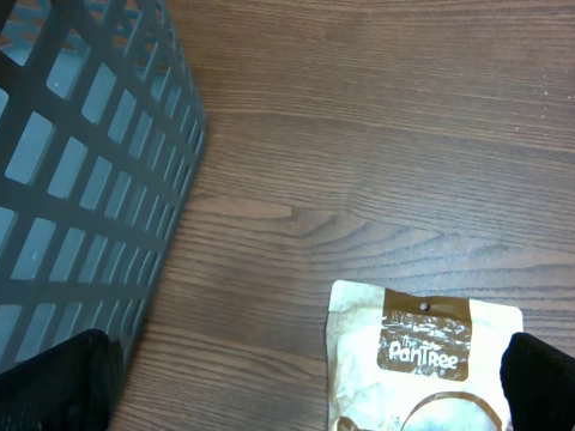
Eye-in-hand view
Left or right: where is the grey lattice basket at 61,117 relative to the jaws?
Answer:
My answer: left.
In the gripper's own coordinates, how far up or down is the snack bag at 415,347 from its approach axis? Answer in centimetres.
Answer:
The up/down move of the end effector in its own frame that lines it up with the snack bag at 415,347 is 16 centimetres down.
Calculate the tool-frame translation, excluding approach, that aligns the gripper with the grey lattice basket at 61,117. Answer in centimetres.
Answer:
It's 10 centimetres to the left and 4 centimetres up.
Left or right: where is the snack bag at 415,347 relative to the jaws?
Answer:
My answer: right.
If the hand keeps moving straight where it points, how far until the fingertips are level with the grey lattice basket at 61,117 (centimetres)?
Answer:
About 9 centimetres along the axis.
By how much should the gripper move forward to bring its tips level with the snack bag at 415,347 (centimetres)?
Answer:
I'd say 17 centimetres.
